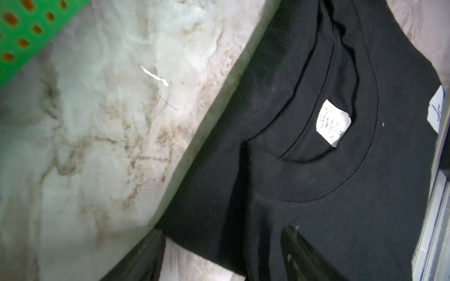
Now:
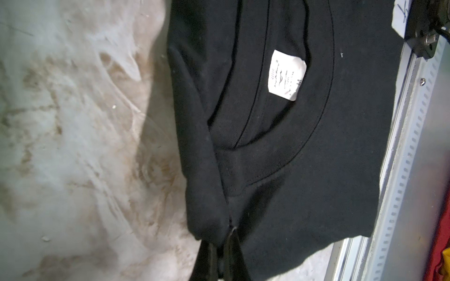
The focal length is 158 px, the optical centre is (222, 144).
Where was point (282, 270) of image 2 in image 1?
out of view
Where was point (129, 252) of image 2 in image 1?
out of view
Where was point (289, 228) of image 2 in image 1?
out of view
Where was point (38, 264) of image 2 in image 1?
out of view
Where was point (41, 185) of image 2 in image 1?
[131, 221]
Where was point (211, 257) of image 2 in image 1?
on the gripper
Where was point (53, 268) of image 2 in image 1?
out of view
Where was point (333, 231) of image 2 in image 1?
out of view
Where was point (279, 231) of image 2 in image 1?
out of view
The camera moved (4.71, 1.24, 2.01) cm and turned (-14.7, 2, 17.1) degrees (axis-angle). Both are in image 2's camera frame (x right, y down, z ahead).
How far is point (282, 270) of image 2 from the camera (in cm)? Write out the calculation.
In image 1: out of view, so can't triangulate
Estimated depth ≈ 14.7 cm
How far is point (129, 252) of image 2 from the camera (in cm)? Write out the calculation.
In image 1: out of view, so can't triangulate
Estimated depth ≈ 10.0 cm
